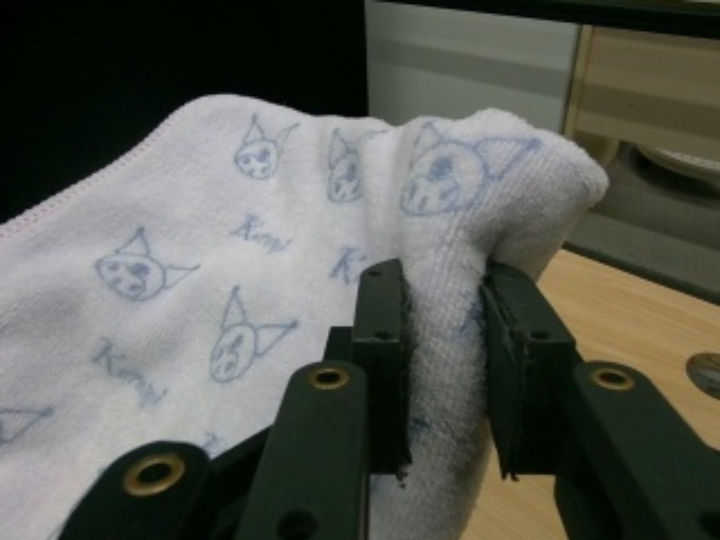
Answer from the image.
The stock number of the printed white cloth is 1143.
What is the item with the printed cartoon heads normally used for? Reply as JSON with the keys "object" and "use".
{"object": "towel", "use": "drying or wiping things"}
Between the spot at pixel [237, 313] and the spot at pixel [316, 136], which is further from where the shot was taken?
The spot at pixel [316, 136] is farther.
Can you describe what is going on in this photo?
A black two-fingered gripper is holding up a white towel printed with blue cartoon heads and lettering. Below and to the right is a light wood-coloured surface with a dark round object or opening at its edge. The background is black on the left, with grey and tan panels on the right.
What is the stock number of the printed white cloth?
The stock number of the printed white cloth is 1143.
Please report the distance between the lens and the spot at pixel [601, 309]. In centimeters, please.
The spot at pixel [601, 309] sits about 41.9 centimeters away.
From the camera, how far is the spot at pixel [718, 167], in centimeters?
The camera is 150.6 centimeters from the spot at pixel [718, 167].
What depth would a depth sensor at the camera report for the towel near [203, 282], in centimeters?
13.7 centimeters or so.
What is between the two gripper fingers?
A fold of the white cloth
